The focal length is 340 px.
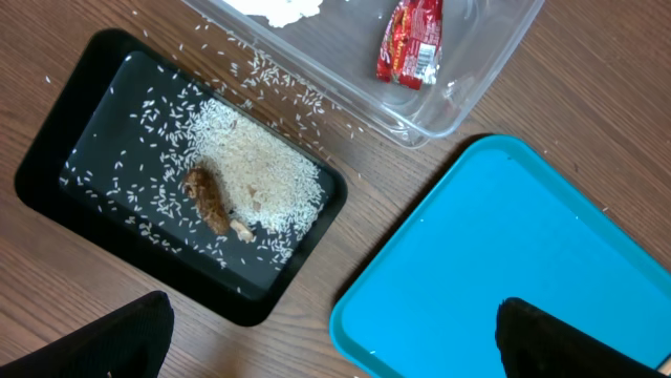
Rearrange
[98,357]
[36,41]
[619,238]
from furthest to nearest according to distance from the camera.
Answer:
[619,238], [36,41], [98,357]

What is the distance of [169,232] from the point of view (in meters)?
0.360

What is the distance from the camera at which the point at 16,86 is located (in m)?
0.329

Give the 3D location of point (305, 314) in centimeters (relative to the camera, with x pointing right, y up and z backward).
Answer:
(-3.7, -14.0, -38.6)

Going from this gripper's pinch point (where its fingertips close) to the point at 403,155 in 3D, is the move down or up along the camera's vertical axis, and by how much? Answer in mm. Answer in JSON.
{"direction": "up", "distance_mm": 71}

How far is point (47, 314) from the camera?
0.366 metres

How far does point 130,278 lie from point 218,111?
205 mm

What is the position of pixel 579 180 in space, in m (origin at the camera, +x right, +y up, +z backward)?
(0.274, 0.012, -0.383)

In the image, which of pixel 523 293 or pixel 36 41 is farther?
pixel 523 293

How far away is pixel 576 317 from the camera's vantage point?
407 mm

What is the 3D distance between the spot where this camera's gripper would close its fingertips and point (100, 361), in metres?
0.054

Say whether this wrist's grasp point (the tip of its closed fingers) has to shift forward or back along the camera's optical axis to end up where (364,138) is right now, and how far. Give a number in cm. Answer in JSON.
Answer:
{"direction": "forward", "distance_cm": 26.6}

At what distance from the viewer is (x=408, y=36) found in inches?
12.56

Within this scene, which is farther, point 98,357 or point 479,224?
point 479,224

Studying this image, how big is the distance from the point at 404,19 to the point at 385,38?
0.023 meters

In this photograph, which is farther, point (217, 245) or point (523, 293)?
point (523, 293)

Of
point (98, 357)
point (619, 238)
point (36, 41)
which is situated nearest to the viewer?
point (98, 357)

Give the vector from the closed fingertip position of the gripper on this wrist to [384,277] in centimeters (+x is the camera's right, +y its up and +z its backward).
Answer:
(5.3, -6.4, -28.8)

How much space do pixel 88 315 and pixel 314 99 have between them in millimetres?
340

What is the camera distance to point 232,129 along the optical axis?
0.346 m

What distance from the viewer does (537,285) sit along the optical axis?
397mm

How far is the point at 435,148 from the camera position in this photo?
36.7cm

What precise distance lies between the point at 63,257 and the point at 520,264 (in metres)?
0.505

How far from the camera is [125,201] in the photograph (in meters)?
0.352

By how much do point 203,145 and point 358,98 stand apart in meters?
0.165

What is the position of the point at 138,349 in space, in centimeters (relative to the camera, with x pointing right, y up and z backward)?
(-4.7, -3.8, -8.0)

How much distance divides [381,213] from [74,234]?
0.325m
